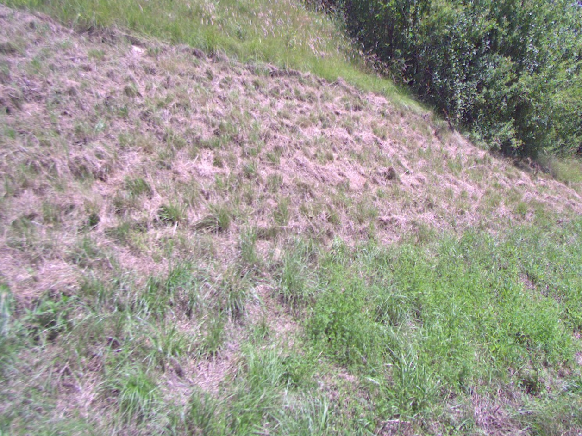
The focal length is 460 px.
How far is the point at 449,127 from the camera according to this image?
832 cm

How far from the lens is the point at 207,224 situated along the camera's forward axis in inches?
143

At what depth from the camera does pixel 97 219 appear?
10.4ft

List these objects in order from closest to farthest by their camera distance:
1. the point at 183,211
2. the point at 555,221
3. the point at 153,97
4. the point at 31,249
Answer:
the point at 31,249
the point at 183,211
the point at 153,97
the point at 555,221

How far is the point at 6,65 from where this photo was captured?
435 cm

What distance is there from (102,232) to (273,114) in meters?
3.16

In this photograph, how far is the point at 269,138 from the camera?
206 inches

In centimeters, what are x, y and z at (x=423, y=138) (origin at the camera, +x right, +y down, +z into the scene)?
(226, -132, 767)

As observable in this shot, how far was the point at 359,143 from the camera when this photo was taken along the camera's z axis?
624 cm

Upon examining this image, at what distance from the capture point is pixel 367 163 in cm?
574

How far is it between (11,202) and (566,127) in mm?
13340

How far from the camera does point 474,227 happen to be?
5.02 metres

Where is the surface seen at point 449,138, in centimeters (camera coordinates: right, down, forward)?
(290, -139, 816)

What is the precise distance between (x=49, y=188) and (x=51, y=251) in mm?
650

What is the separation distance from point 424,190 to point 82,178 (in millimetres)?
3802

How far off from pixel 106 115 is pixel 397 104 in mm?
5403

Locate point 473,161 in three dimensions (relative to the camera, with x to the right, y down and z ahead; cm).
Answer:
(314, -94, 766)

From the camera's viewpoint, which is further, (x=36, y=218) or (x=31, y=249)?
(x=36, y=218)

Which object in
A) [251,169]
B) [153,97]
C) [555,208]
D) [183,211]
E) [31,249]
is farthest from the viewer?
[555,208]

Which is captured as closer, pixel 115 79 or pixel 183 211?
pixel 183 211

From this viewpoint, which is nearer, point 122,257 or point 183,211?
point 122,257

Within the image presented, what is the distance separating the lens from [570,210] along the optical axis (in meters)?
7.26

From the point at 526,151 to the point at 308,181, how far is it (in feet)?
24.4
